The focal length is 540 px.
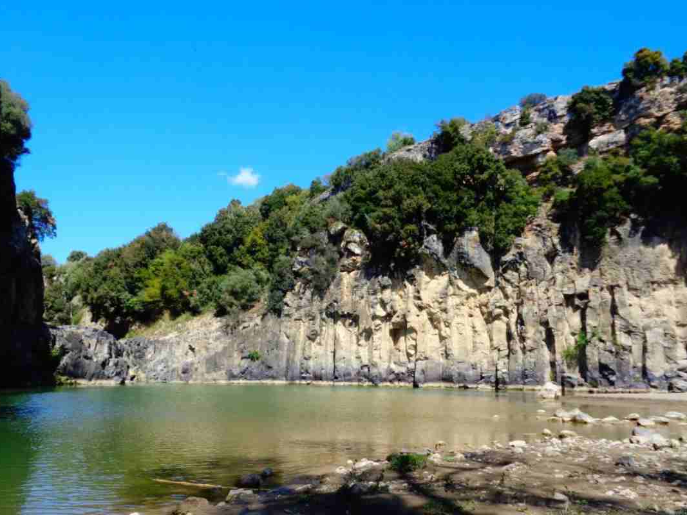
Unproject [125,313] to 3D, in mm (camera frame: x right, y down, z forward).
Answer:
(-31936, 8269, 78527)

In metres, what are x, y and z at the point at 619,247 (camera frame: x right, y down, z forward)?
(23.49, -0.85, 46.17)

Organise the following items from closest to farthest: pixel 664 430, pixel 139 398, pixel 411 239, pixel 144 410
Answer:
1. pixel 664 430
2. pixel 144 410
3. pixel 139 398
4. pixel 411 239

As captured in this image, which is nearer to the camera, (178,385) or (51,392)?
(51,392)

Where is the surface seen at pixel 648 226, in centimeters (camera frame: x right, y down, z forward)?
(2537, -260, 4526)

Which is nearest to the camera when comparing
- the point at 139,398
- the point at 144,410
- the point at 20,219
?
the point at 144,410

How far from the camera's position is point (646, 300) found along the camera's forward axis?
4283 cm

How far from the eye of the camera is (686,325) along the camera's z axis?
1606 inches

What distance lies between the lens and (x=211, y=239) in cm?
7959

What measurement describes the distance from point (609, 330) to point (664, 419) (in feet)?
75.6

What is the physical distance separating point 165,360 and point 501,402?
4606 centimetres

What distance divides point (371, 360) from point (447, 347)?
27.2 ft

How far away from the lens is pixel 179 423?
22710 millimetres

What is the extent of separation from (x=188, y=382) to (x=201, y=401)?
1209 inches

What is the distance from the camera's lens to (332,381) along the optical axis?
57020mm

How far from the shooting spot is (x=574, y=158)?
54.4 meters

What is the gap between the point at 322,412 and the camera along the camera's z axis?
89.1 feet

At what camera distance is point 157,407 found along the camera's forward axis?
30.7 meters

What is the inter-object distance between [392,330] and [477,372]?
984 cm

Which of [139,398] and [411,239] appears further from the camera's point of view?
[411,239]

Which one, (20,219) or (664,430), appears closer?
(664,430)

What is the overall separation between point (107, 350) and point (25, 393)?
20311 mm

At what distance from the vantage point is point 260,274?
2767 inches
